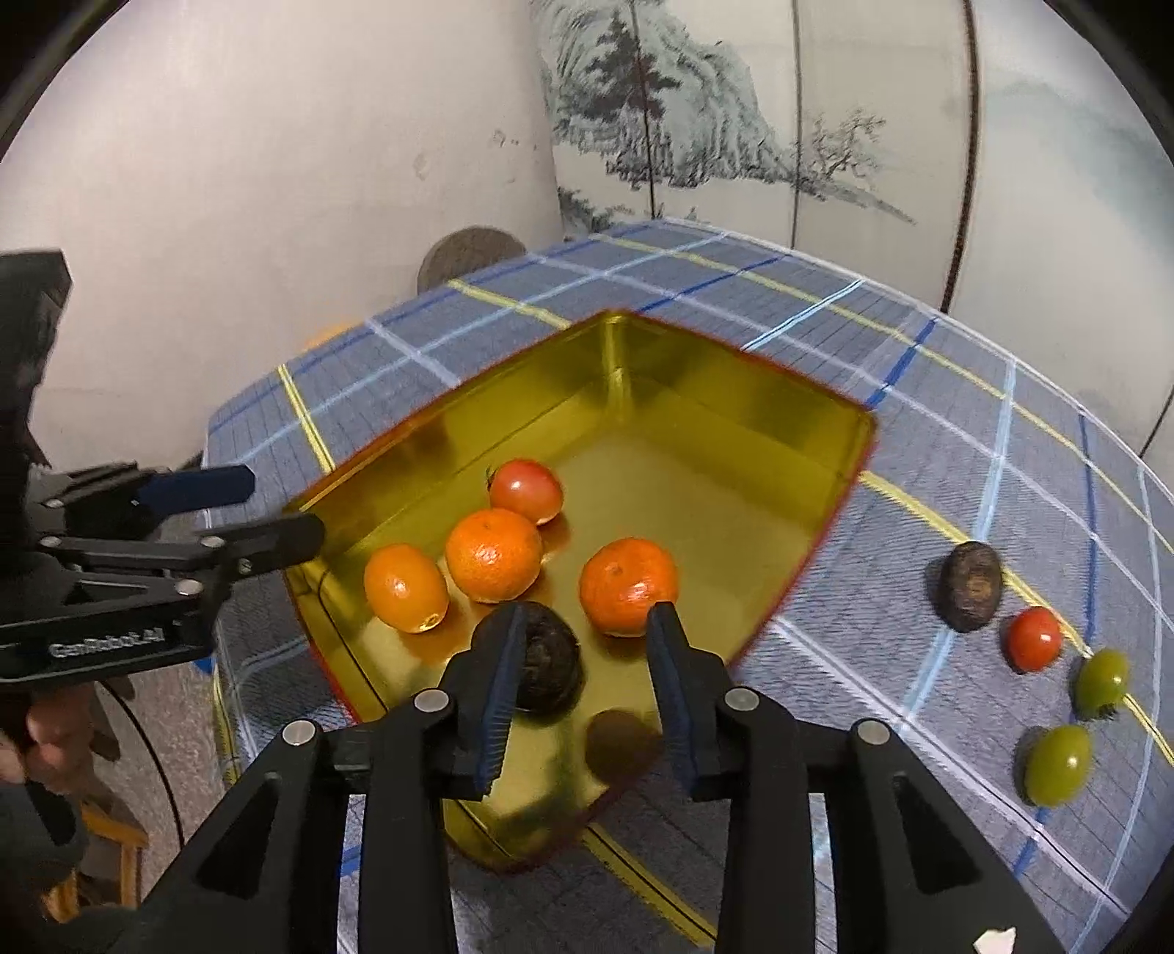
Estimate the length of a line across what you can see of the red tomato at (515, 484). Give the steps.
Physical span ~ 3.5 cm
Endpoints: (490, 474), (562, 503)
Span in pixels = sqrt((562 - 490)**2 + (503 - 474)**2) = 78 px
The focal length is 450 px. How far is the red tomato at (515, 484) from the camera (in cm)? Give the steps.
Distance = focal length * physical span / span in pixels = 450 * 3.5 / 78 = 20.2 cm
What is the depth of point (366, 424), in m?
0.295
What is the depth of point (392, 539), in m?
0.216
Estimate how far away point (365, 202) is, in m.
1.148
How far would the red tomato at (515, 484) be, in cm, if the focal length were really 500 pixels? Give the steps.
Distance = focal length * physical span / span in pixels = 500 * 3.5 / 78 = 22.4 cm
